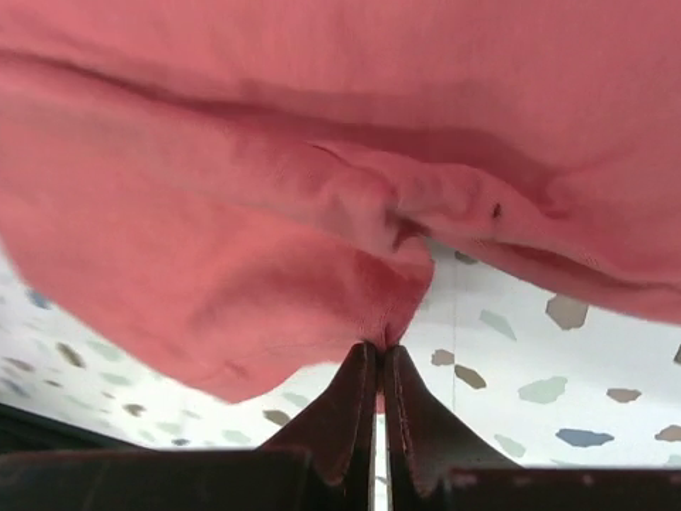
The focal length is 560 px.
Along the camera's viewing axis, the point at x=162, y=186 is 0.192 metres out.
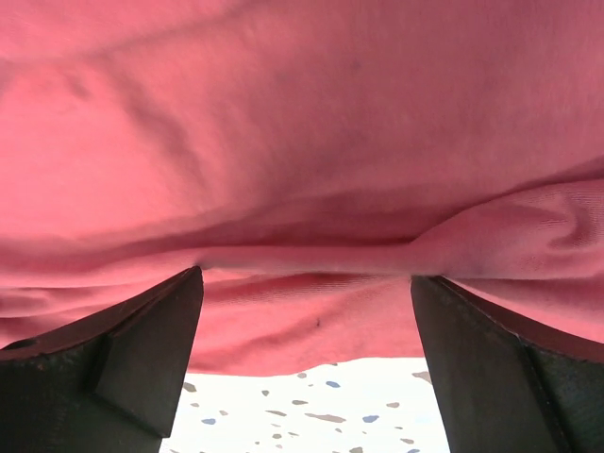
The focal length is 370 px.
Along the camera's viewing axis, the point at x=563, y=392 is 0.061 metres out.
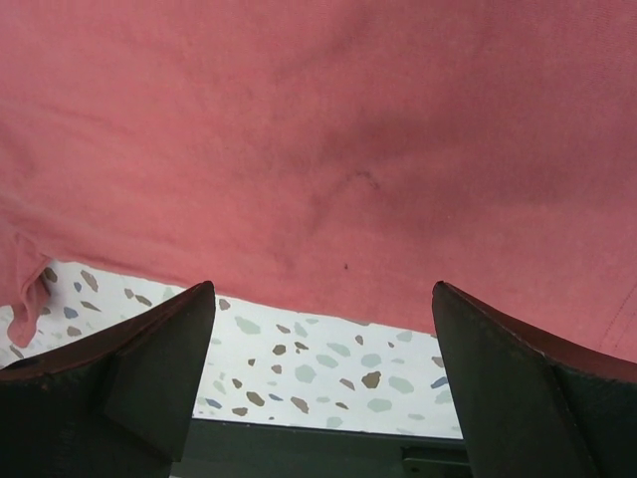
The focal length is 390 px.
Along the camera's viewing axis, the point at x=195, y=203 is 0.226 metres out.
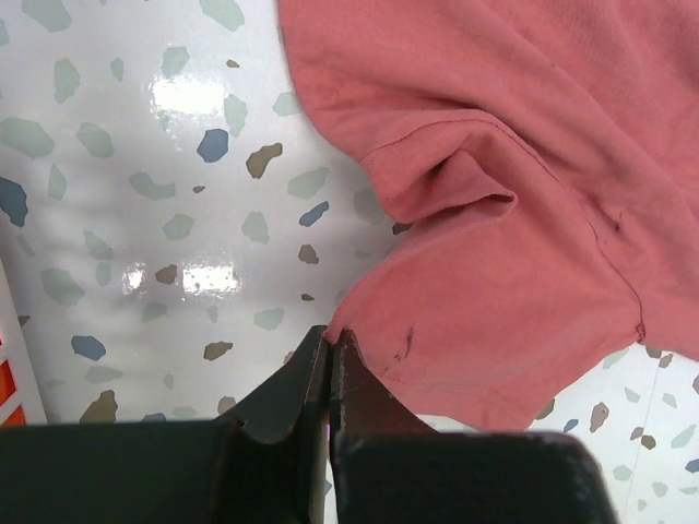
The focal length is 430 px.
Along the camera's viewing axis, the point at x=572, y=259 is 0.212 metres out.
